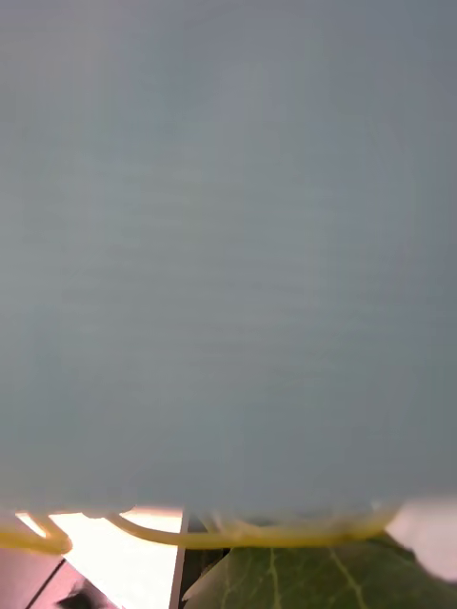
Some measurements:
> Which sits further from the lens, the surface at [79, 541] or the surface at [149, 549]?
surface at [79, 541]
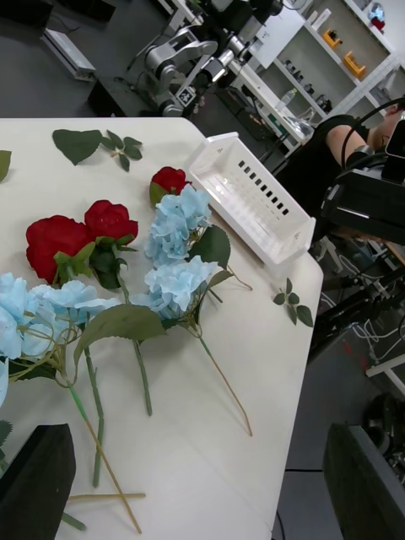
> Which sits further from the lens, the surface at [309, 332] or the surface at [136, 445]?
surface at [309, 332]
